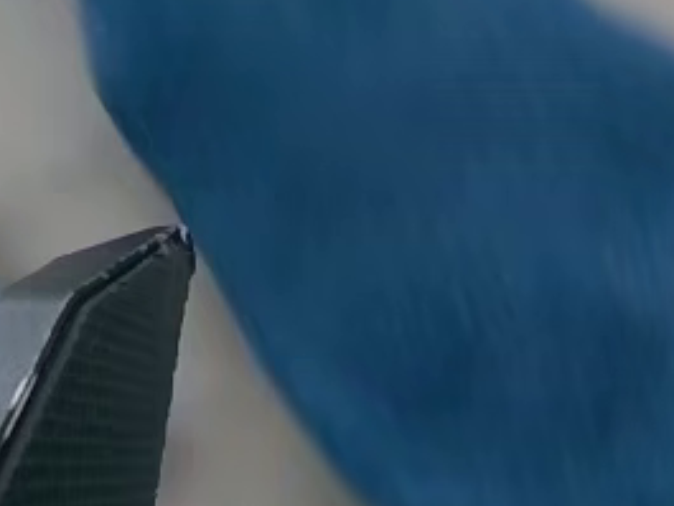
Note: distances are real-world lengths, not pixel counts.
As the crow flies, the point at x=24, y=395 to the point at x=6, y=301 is 13 mm.
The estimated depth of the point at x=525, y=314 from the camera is 136 mm.
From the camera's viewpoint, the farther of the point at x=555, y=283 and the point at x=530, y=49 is the point at x=530, y=49.
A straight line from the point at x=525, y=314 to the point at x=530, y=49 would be 48 mm long.
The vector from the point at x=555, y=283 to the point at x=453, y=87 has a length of 37 mm.
